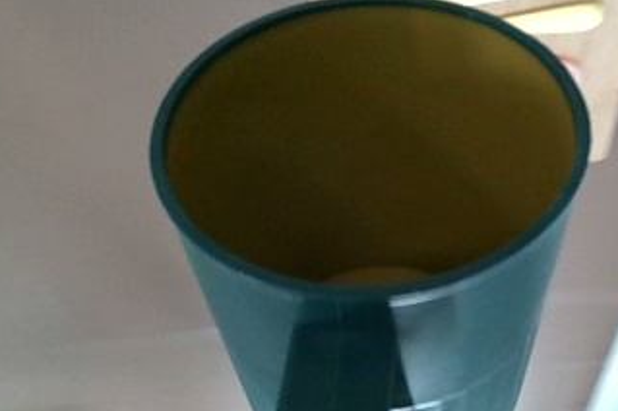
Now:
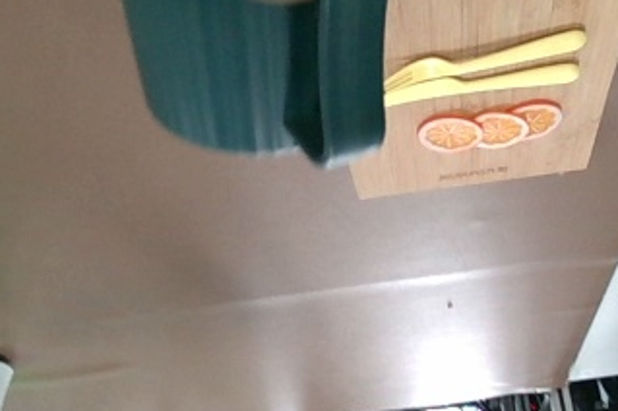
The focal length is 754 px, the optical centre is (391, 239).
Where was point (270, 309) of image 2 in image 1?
hidden
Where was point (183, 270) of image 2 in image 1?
[149, 279]
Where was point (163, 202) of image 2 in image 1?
[128, 181]
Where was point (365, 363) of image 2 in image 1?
out of view
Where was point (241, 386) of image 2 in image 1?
out of view
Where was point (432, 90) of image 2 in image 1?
hidden
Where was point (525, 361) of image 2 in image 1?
out of view
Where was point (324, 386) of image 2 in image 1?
out of view
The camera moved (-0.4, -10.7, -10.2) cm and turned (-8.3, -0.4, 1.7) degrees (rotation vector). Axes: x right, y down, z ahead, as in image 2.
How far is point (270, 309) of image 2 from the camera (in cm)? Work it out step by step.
Match in image 1: hidden, so can't triangulate
Depth by eye ~ 109.0 cm
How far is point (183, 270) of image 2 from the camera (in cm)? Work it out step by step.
Match in image 1: (149, 279)
Lens distortion: small
Corrected for the turn = (149, 279) rotated by (8.3, 0.4, -1.7) degrees = (154, 177)
Parallax in y = 177 - 270 = -93 px
Pixels from centre = 177 - 239 = -62 px
Depth = (focal length * move down - pixels from centre * move ahead) / parallax = (754 * (-10.7) - (-62) * (-10.2)) / (-93) = (-8067.8 - 632.4) / (-93) = -8700.2 / (-93) = 93.6 cm
